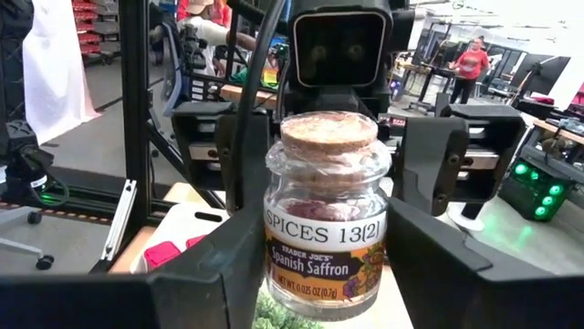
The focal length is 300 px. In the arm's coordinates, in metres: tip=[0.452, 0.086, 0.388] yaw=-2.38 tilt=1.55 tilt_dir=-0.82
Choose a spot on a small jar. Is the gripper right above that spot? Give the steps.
Small jar: pixel (329, 159)
Spot straight below the gripper: (318, 215)
Offset right in the picture ≈ -0.005 m (measured parallel to the ground, though from here the point appears right of the landing spot)
Offset up in the picture ≈ -0.018 m (measured parallel to the ground, though from here the point appears above the landing spot)
Picture right, in the arm's axes = (cos(yaw), sin(yaw)) = (cos(-2.38), sin(-2.38)) = (-0.724, -0.690)
Picture up, in the arm's axes = (-sin(yaw), cos(yaw)) = (0.690, -0.724)
Move = offset right * picture right + offset up * picture up = -0.005 * (-0.724, -0.690) + (-0.018) * (0.690, -0.724) = (-0.009, 0.016) m
Goal = tip + move = (0.452, 0.086) + (-0.009, 0.016) = (0.443, 0.102) m
Distance to move = sqrt((-0.009)^2 + 0.016^2) = 0.018 m
Lined up (within 0.02 m)? 0.018 < 0.02, so yes
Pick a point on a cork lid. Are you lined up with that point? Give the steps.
Cork lid: pixel (331, 132)
Spot straight below the gripper: (318, 215)
Offset right in the picture ≈ -0.005 m (measured parallel to the ground, though from here the point appears right of the landing spot)
Offset up in the picture ≈ -0.011 m (measured parallel to the ground, though from here the point appears above the landing spot)
Picture right, in the arm's axes = (cos(yaw), sin(yaw)) = (cos(-2.38), sin(-2.38)) = (-0.724, -0.690)
Picture up, in the arm's axes = (-sin(yaw), cos(yaw)) = (0.690, -0.724)
Move = offset right * picture right + offset up * picture up = -0.005 * (-0.724, -0.690) + (-0.011) * (0.690, -0.724) = (-0.004, 0.011) m
Goal = tip + move = (0.452, 0.086) + (-0.004, 0.011) = (0.448, 0.097) m
Distance to move = sqrt((-0.004)^2 + 0.011^2) = 0.012 m
Lined up (within 0.02 m)? 0.012 < 0.02, so yes
